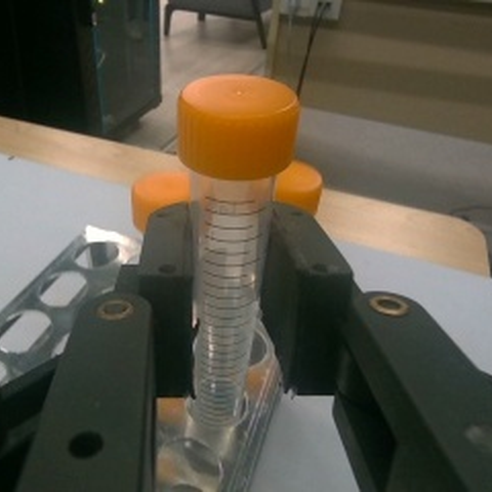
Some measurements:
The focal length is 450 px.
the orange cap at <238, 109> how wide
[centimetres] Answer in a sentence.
The width across the orange cap at <238, 109> works out to 1.8 cm.
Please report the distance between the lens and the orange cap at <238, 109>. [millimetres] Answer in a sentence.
The z-distance from the camera to the orange cap at <238, 109> is 64 mm.
